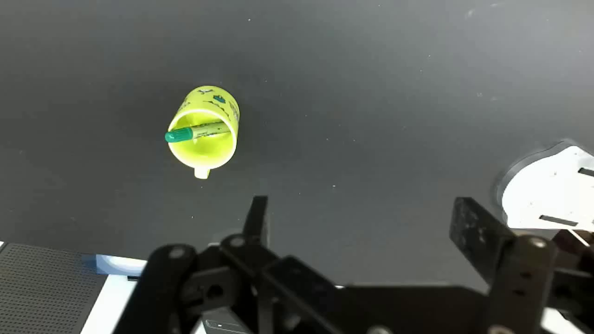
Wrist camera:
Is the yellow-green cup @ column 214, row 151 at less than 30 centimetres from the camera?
No.
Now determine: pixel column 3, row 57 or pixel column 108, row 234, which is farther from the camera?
Pixel column 108, row 234.
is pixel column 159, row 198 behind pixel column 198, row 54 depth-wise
Yes.
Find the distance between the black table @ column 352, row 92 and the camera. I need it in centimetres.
~52.6 centimetres.
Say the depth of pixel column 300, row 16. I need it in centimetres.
~46.1 centimetres.
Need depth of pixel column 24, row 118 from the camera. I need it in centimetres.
~49.8 centimetres.
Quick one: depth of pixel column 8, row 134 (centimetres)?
~50.7 centimetres.
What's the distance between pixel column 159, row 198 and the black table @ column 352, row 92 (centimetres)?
~37.3 centimetres.
